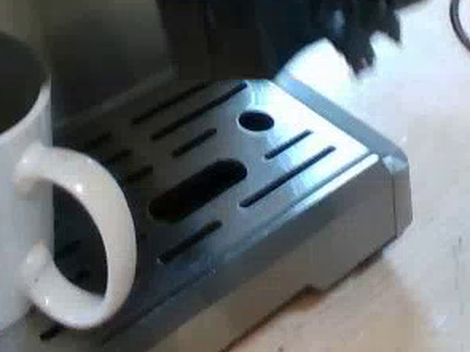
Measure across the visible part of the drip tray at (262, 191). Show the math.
Real span: about 12.7 cm
Opposite edges: (91, 125), (234, 340)
Apparent span = sqrt((234 - 91)^2 + (340 - 125)^2) = 258 px
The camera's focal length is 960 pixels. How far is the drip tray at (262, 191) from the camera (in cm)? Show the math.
Distance = focal length * real span / apparent span = 960 * 12.7 / 258 = 47.3 cm
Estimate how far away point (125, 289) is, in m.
0.352
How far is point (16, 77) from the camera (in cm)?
35.3
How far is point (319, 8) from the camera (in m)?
0.172
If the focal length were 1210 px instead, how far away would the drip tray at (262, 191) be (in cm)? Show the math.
Distance = focal length * real span / apparent span = 1210 * 12.7 / 258 = 59.6 cm
